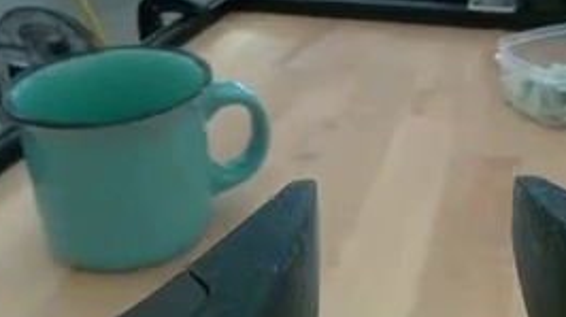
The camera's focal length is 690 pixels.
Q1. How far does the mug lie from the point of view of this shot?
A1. The depth is 0.355 meters.

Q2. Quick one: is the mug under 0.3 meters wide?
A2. Yes.

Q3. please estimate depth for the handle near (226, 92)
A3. Depth: 0.408 meters.

